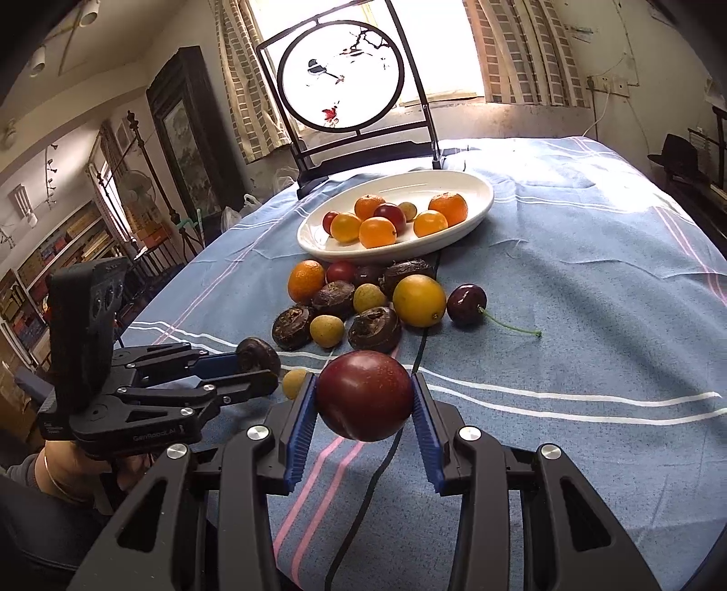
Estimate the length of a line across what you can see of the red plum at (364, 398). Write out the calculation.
Actual span ≈ 3.8 cm
Edges: (364, 350), (364, 442)
Span in pixels = 442 − 350 = 92 px
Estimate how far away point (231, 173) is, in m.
1.500
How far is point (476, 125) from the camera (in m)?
0.972
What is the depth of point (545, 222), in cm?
26.7
